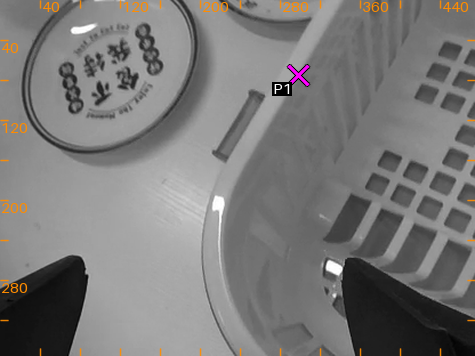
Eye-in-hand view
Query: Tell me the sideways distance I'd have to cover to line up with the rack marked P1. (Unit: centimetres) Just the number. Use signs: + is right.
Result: 4.1
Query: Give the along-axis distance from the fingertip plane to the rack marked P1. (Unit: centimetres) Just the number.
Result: 12.2
